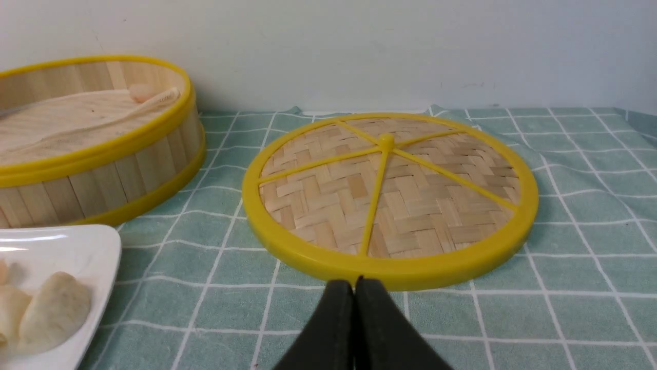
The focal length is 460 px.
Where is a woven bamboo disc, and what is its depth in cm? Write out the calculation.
Position in the image: (391, 197)
Opposite edges: (243, 196), (537, 206)
Size in the image = √((537 − 243)² + (206 − 196)²) = 294 px
Real size ≈ 24.1 cm
Distance = focal length × real size ÷ size in the image = 460 × 24.1 ÷ 294 = 37.7 cm
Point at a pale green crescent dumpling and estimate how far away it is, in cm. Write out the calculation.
Position in the image: (60, 304)
Opposite edges: (30, 302), (71, 335)
Size in the image = √((71 − 30)² + (335 − 302)²) = 53 px
Real size ≈ 3.2 cm
Distance = focal length × real size ÷ size in the image = 460 × 3.2 ÷ 53 = 27.8 cm
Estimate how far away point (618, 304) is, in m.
0.309
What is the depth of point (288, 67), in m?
0.563
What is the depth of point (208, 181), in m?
0.457
